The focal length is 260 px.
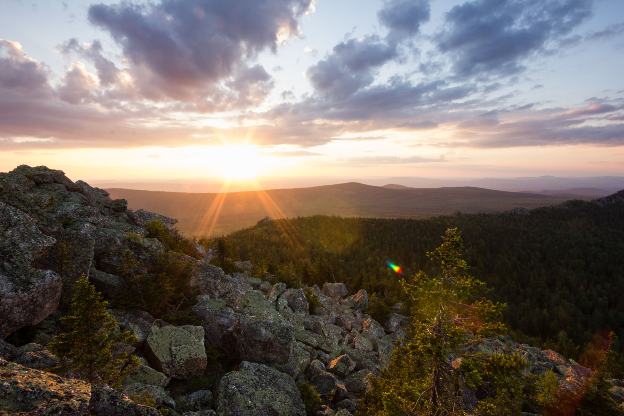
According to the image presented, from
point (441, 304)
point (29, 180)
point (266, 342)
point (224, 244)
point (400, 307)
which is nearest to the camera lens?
point (441, 304)

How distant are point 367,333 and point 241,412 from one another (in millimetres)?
20740

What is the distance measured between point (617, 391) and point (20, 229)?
52.7 m

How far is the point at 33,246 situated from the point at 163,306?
8.03m

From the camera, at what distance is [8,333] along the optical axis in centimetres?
1066

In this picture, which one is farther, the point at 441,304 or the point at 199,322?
the point at 199,322

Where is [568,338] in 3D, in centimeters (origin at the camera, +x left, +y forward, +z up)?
(-6219, 6391, -3161)

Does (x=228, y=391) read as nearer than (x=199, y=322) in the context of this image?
Yes

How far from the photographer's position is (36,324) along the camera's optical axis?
12.5 meters

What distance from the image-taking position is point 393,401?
11047mm

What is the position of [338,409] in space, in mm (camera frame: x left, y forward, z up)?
(-1710, 16734, -12764)

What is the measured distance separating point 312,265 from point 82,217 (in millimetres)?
58230

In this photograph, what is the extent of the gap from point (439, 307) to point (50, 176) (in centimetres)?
3324

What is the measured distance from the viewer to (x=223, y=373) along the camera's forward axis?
50.5 feet

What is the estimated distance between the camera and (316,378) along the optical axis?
17.5 m

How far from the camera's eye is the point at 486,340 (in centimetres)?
3133

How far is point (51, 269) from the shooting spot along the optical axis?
13977 millimetres

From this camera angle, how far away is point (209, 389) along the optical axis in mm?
13664

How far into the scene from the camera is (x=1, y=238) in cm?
1220

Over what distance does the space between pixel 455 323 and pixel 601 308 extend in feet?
348

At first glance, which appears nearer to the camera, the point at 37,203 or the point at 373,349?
the point at 37,203

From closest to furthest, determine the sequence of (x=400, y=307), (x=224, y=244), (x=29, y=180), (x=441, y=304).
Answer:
(x=441, y=304) → (x=29, y=180) → (x=224, y=244) → (x=400, y=307)

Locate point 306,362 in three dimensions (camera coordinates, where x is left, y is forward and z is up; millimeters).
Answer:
(405, 17875, -10478)
